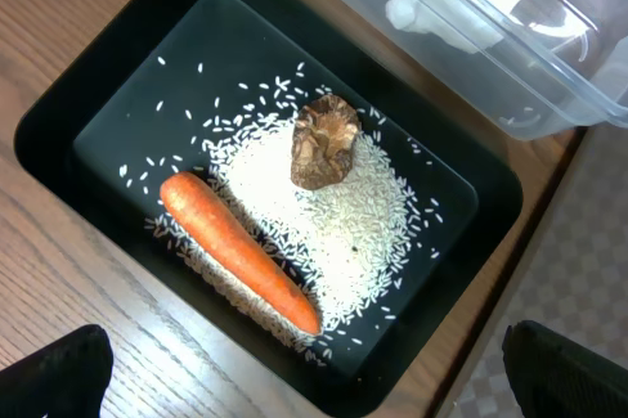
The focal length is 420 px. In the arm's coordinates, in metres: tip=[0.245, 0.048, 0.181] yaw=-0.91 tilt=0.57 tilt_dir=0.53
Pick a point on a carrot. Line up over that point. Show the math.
Carrot: at (196, 207)
Spot straight below the gripper: (285, 278)
Offset right in the picture ≈ -0.055 m
Offset up in the picture ≈ 0.044 m
Picture right, in the arm's axes = (cos(yaw), sin(yaw)) = (cos(-0.91), sin(-0.91)) = (0.614, -0.790)
Picture up, in the arm's axes = (-sin(yaw), cos(yaw)) = (0.790, 0.614)
Move = offset right × picture right + offset up × picture up = -0.055 × (0.614, -0.790) + 0.044 × (0.790, 0.614) = (0.001, 0.070) m
Target = tip + move = (0.245, 0.048) + (0.001, 0.070) = (0.246, 0.118) m
Length of the move = √(0.001² + 0.070²) = 0.070 m
Lined up already (within 0.02 m)? 0.070 ≥ 0.02, so no
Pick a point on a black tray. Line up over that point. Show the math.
Black tray: at (93, 127)
Spot straight below the gripper: (285, 278)
Offset right in the picture ≈ -0.131 m
Offset up in the picture ≈ 0.100 m
Picture right, in the arm's axes = (cos(yaw), sin(yaw)) = (cos(-0.91), sin(-0.91)) = (0.614, -0.790)
Picture up, in the arm's axes = (-sin(yaw), cos(yaw)) = (0.790, 0.614)
Move = offset right × picture right + offset up × picture up = -0.131 × (0.614, -0.790) + 0.100 × (0.790, 0.614) = (-0.001, 0.165) m
Target = tip + move = (0.245, 0.048) + (-0.001, 0.165) = (0.244, 0.213) m
Length of the move = √((-0.001)² + 0.165²) = 0.165 m
Lined up already (within 0.02 m)? 0.165 ≥ 0.02, so no
